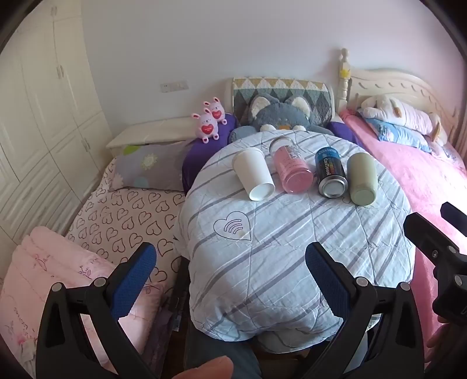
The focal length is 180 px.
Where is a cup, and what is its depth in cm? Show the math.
Pixel: (253, 176)
Opposite edges: (243, 150), (264, 199)
Size in pixels = sqrt((264 - 243)^2 + (199 - 150)^2) = 53 px
Real size: about 10.6 cm
Depth = focal length * real size / size in pixels = 180 * 10.6 / 53 = 36.0 cm
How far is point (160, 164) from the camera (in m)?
1.031
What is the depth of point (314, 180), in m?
0.381
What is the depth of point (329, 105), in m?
0.950
